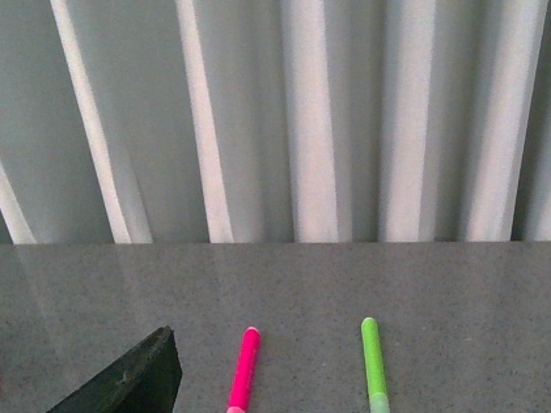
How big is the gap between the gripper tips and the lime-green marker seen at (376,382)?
360 millimetres
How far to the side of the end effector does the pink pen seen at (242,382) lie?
92 millimetres left
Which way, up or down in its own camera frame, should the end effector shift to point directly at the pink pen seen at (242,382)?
down
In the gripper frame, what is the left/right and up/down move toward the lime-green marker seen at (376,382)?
21 millimetres right / 265 millimetres down
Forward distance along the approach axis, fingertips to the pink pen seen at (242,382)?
242 millimetres
